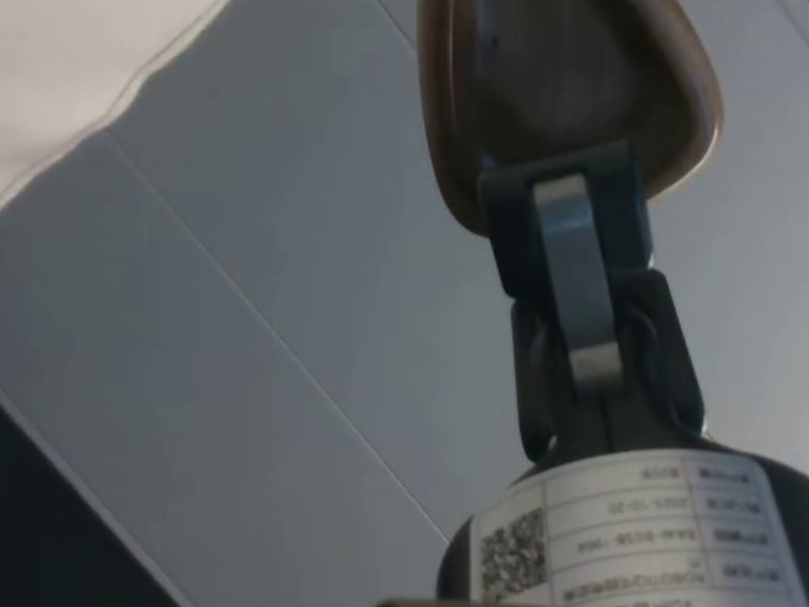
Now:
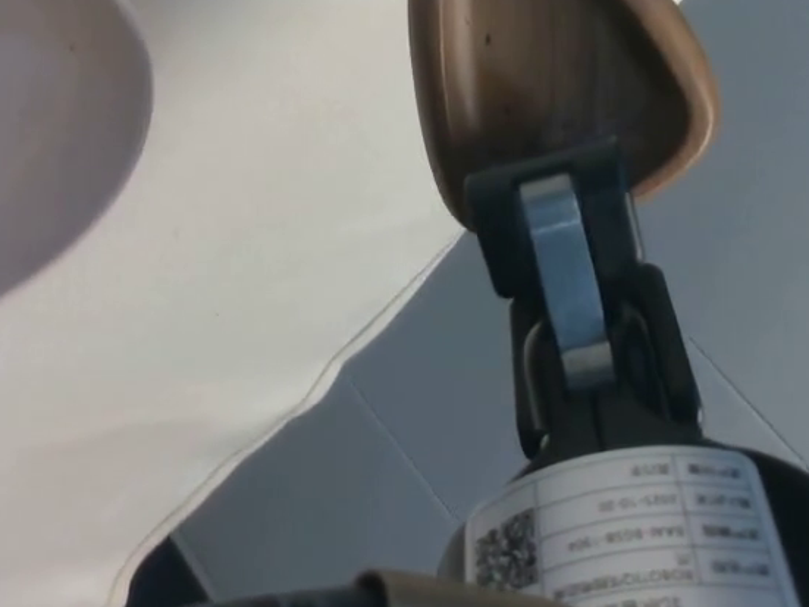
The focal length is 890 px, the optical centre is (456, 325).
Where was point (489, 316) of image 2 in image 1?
[243, 44]
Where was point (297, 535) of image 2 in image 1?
[36, 266]
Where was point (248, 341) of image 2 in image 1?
[74, 49]
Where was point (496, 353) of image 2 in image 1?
[251, 84]
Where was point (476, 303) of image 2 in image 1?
[229, 29]
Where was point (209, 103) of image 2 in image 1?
out of view
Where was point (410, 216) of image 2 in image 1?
out of view
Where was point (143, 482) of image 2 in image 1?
out of view
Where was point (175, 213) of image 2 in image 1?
out of view
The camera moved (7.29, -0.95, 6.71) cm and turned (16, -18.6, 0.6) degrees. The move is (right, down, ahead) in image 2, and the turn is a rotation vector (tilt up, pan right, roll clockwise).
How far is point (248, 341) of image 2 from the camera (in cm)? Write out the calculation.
Same point in image 1: (74, 49)
Lens distortion: small
With the camera's turn undone = (74, 49) rotated by (-16, 18.6, -0.6) degrees = (393, 321)
Disparity in x = 393 − 248 = 145 px
Pixels from centre = 393 − 456 = -63 px
Depth = (focal length × move right − pixels from centre × move ahead) / disparity = (890 × 7.29 − (-63) × 6.71) / 145 = (6488.1 − (-422.73)) / 145 = 6910.83 / 145 = 47.7 cm
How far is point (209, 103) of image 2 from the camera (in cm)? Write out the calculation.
Same point in image 1: out of view, so can't triangulate
Depth ≈ 30.7 cm
